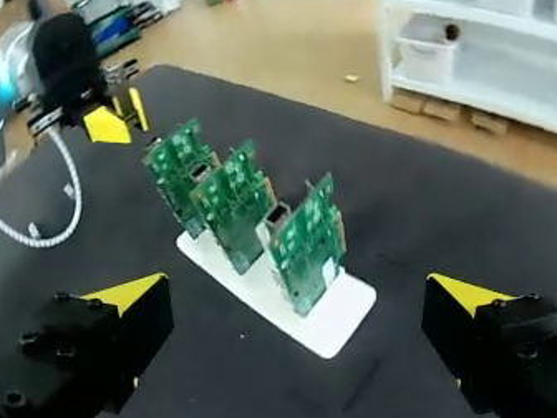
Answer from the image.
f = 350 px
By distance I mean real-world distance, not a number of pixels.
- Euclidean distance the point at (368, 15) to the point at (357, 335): 2.81 m
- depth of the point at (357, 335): 0.30 m
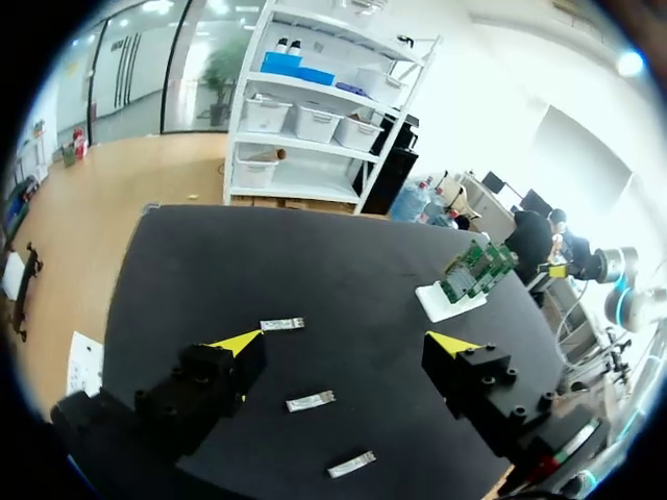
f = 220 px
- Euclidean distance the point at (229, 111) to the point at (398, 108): 2.26 m
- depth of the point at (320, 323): 0.30 m
